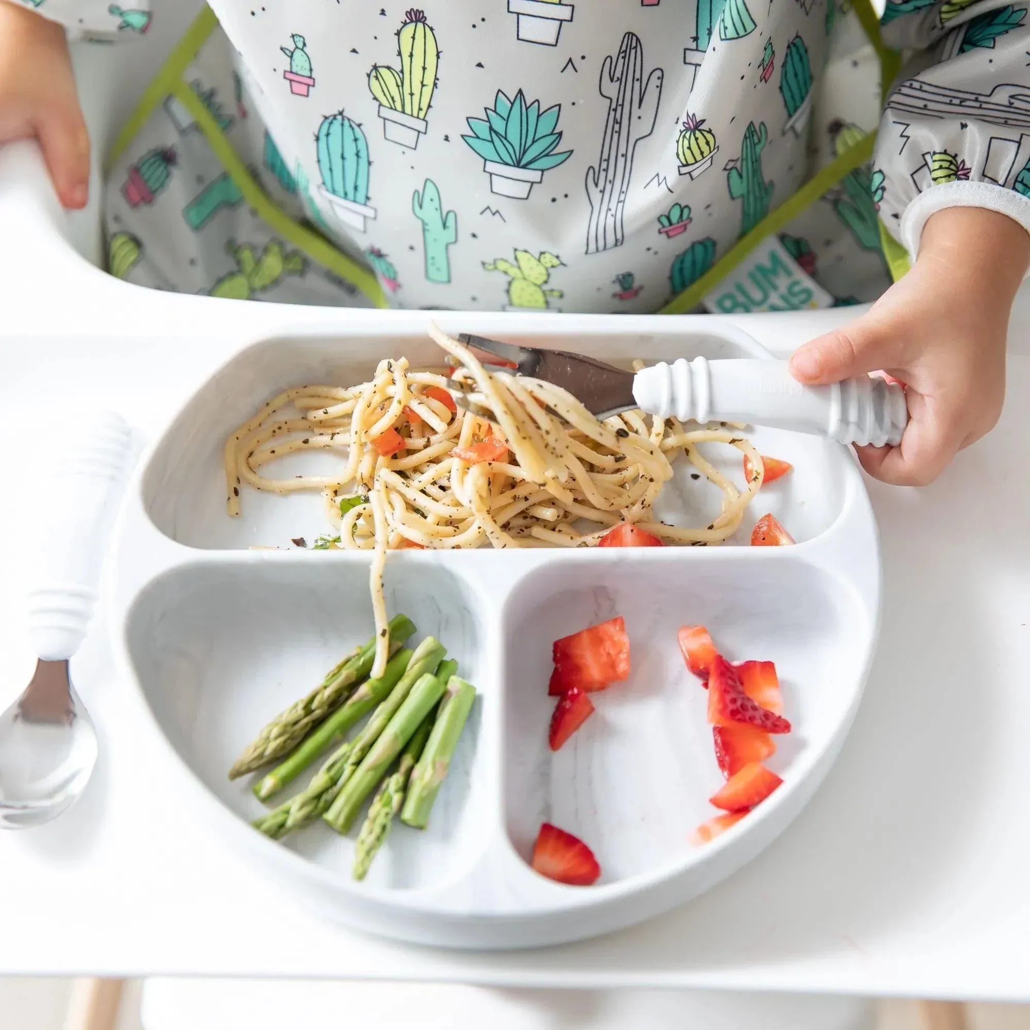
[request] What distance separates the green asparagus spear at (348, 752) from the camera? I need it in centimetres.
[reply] 36.6
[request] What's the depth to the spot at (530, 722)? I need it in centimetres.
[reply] 37.8
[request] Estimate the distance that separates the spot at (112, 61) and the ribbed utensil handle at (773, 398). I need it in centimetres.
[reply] 29.7
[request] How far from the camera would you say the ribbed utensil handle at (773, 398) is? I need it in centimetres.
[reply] 37.5
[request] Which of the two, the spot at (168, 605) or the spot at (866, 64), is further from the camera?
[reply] spot at (866, 64)
